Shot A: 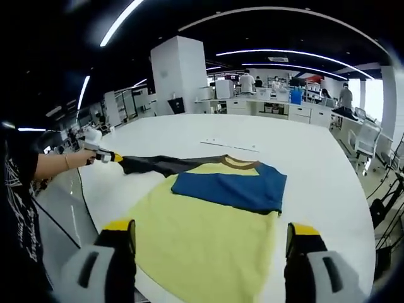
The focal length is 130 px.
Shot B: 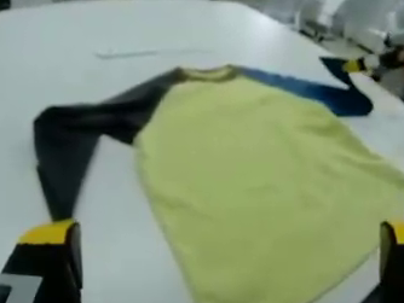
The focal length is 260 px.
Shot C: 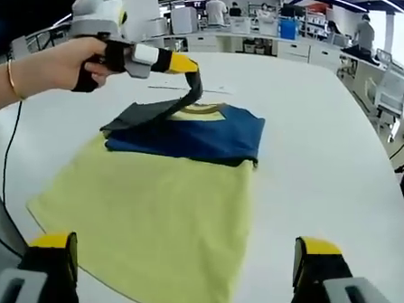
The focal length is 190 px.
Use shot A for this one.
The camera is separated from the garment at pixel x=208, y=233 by 0.8 ft.
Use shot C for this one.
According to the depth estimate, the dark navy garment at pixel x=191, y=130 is 1.2 ft from the camera.
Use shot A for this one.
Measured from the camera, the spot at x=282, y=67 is 14.3 ft away.
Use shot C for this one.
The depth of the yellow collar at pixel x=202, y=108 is 1.5 ft.
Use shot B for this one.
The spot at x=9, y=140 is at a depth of 0.9 ft.
